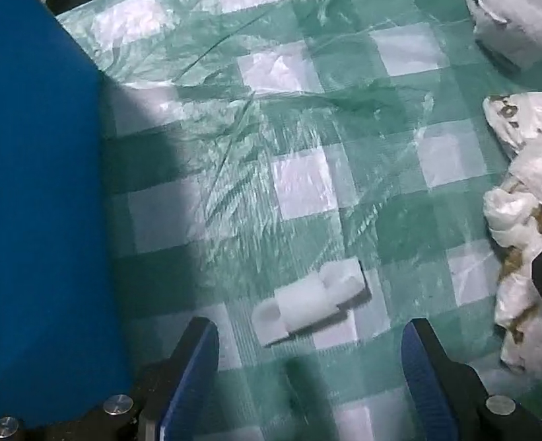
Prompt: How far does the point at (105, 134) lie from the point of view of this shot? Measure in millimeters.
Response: 195 mm

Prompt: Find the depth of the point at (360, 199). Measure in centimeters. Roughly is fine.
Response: 19 cm

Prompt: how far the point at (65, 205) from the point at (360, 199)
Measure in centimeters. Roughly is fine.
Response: 13 cm

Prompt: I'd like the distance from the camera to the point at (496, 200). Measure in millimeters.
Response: 155 mm

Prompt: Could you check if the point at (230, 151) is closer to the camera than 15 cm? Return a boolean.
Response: false

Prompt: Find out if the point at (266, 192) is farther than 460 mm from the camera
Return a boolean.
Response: false

